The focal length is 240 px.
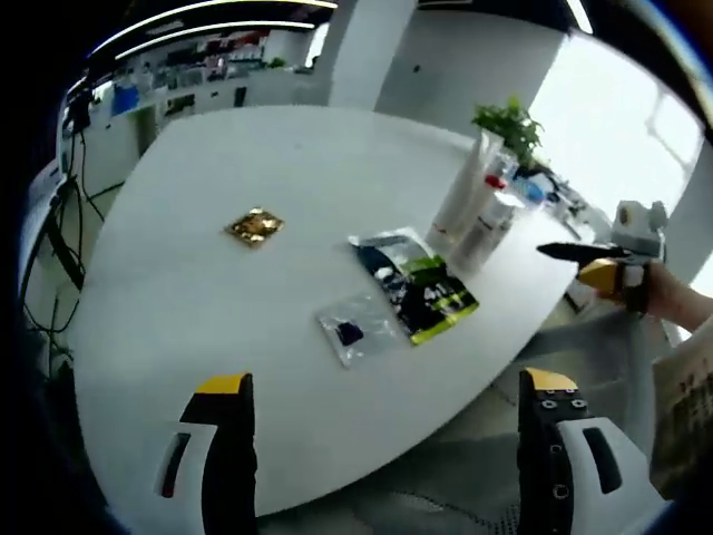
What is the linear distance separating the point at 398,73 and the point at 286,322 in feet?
11.355

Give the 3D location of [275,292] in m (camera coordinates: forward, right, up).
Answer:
(0.221, -0.103, -0.018)

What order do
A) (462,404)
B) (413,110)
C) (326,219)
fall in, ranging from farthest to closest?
(413,110) > (326,219) > (462,404)

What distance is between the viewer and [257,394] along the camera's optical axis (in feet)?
0.506

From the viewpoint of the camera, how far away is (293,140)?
1.609ft

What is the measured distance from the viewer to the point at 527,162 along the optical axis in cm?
84.4

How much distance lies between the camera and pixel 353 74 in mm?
1926

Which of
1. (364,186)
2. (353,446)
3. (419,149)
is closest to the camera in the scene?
(353,446)

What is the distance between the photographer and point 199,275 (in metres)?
0.202

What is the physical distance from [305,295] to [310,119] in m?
0.718

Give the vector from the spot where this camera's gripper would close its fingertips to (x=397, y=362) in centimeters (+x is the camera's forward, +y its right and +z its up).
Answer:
(8.6, 2.0, -3.2)

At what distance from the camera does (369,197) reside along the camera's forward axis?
38.7cm

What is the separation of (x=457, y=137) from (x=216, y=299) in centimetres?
147.7

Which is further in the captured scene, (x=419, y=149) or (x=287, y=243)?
(x=419, y=149)

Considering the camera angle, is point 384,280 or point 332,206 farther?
point 332,206

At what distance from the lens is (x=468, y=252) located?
1.020ft

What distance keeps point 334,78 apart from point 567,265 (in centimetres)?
269.0

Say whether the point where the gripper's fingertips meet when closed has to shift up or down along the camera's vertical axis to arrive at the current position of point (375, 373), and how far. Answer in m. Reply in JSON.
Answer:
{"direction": "down", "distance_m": 0.038}

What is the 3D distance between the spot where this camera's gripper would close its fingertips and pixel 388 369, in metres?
0.088

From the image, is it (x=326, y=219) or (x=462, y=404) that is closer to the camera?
(x=462, y=404)

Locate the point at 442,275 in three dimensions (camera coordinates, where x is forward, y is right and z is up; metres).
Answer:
(0.302, 0.084, -0.002)

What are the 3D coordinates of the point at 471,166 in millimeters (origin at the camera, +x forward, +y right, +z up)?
(248, 112, 129)

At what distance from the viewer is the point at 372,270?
0.902ft

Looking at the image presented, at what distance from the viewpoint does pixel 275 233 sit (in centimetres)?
27.3

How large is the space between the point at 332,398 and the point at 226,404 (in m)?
0.117

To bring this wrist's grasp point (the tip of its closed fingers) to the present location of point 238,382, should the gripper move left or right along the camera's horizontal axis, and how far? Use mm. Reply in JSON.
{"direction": "left", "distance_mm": 61}

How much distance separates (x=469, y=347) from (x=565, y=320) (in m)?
2.013
